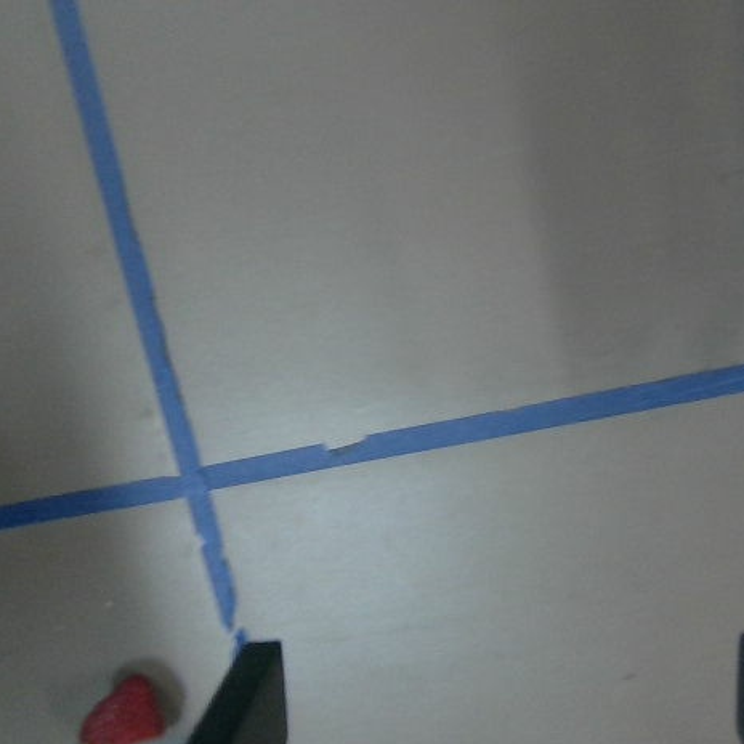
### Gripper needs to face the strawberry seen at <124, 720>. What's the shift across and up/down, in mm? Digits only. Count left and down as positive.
+141, +86

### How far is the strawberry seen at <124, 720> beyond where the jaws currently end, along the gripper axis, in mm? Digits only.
121

